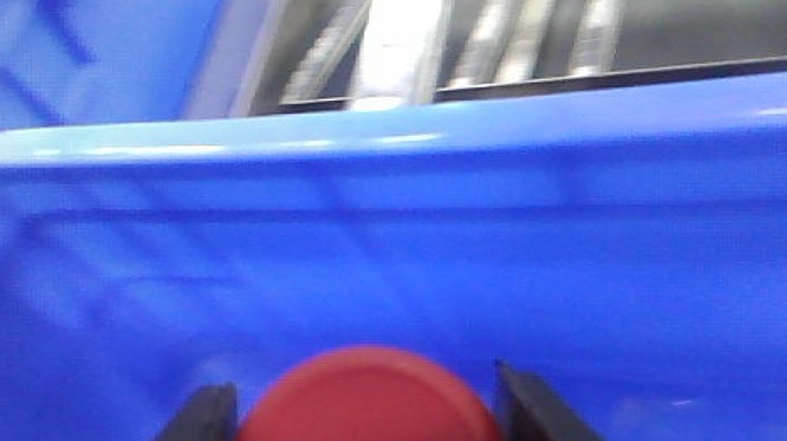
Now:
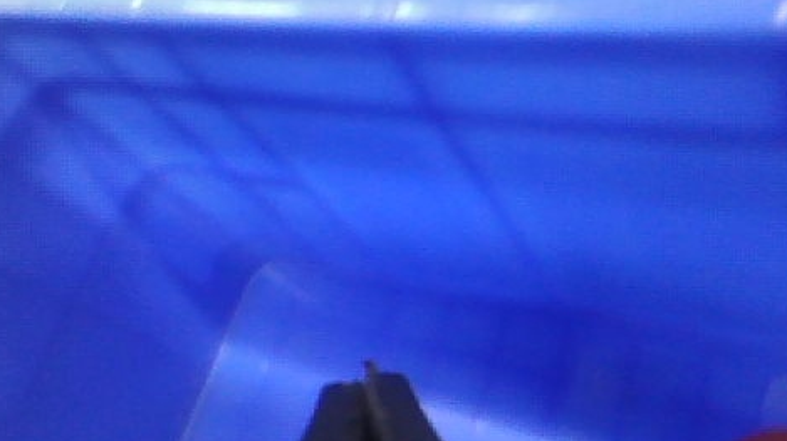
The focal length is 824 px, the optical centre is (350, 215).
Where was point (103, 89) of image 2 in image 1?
[75, 218]
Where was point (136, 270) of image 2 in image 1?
[100, 370]
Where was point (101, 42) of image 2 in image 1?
[80, 181]
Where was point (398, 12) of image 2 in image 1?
[312, 145]
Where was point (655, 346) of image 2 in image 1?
hidden
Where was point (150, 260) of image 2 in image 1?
[111, 361]
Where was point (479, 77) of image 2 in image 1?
[373, 185]
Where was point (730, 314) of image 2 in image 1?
[581, 348]
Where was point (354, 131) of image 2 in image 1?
[284, 232]
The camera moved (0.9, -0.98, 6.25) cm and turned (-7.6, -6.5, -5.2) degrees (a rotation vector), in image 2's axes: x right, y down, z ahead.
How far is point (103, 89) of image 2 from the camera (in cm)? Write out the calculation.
Same point in image 1: (75, 218)
Lens distortion: small
With the camera's turn undone = (75, 218) rotated by (7.6, 6.5, 5.2) degrees = (179, 89)
Shift in x = 179 - 103 = 76 px
Pixels from centre = 179 - 350 = -171 px
Depth = (focal length · move right - pixels from centre · move ahead) / shift = (824 · 0.9 - (-171) · 6.25) / 76 = (741.6 - (-1068.75)) / 76 = 1810.35 / 76 = 23.8 cm
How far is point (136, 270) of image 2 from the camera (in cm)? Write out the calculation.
Same point in image 1: (100, 370)
Lens distortion: small
With the camera's turn undone = (100, 370) rotated by (7.6, 6.5, 5.2) degrees = (194, 238)
Shift in x = 194 - 136 = 58 px
Pixels from centre = 194 - 350 = -156 px
Depth = (focal length · move right - pixels from centre · move ahead) / shift = (824 · 0.9 - (-156) · 6.25) / 58 = (741.6 - (-975)) / 58 = 1716.6 / 58 = 29.6 cm
